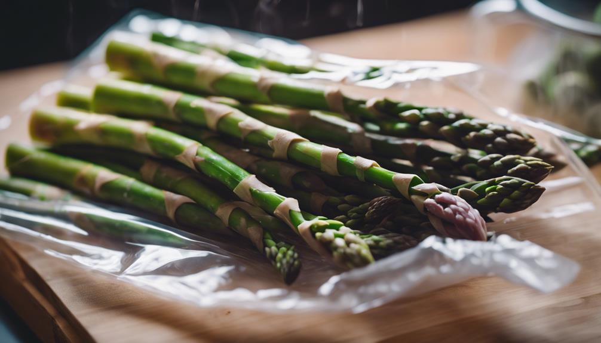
Measured across, the purple-tinged asparagus tip seen at (x=456, y=217) comes to 0.014 metres.
